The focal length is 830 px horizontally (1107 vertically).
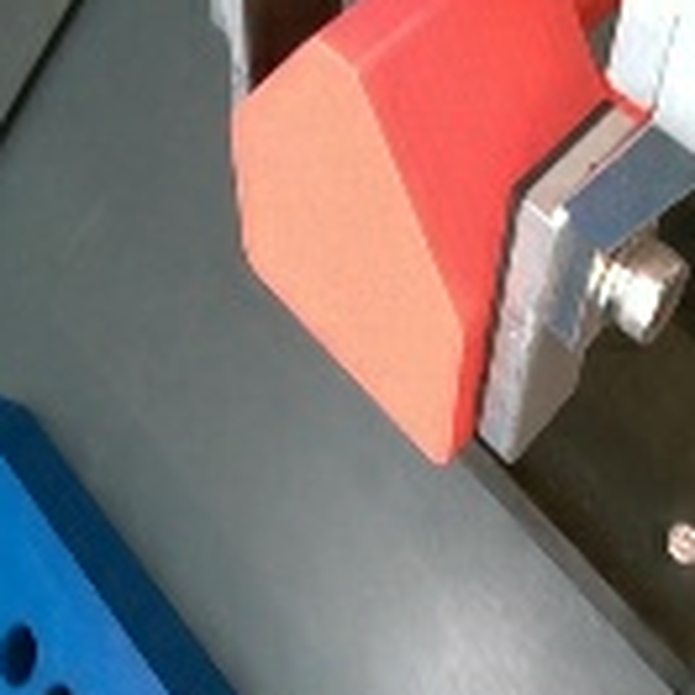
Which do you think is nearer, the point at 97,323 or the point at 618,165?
the point at 618,165

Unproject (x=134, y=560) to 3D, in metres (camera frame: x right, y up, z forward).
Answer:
(-0.094, -0.071, 0.359)

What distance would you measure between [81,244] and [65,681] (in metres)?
0.168

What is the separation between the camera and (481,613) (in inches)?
12.13

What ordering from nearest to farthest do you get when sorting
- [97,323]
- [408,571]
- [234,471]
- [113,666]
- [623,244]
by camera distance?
[623,244], [113,666], [408,571], [234,471], [97,323]

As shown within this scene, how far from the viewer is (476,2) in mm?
126

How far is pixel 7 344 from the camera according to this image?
1.347 feet

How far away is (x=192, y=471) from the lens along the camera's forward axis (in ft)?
1.188

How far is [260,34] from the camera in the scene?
0.483 feet

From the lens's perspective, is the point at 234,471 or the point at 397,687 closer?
the point at 397,687

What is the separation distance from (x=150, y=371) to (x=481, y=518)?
0.161m

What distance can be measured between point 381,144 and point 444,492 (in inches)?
8.55

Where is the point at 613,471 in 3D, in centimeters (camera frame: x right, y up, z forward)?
(9.6, -3.4, 29.6)

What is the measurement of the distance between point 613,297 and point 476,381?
0.087ft

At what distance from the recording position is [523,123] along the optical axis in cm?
12.9

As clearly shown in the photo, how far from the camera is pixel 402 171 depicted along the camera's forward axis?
11.7 centimetres

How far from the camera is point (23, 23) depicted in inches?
16.62

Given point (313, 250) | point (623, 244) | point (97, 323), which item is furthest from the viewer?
point (97, 323)

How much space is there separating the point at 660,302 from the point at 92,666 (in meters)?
0.259

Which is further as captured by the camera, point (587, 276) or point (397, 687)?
point (397, 687)

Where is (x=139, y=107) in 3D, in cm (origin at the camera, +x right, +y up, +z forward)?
(-10.1, 8.7, 40.9)

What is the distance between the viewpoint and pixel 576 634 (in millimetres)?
295

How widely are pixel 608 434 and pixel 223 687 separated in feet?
0.556
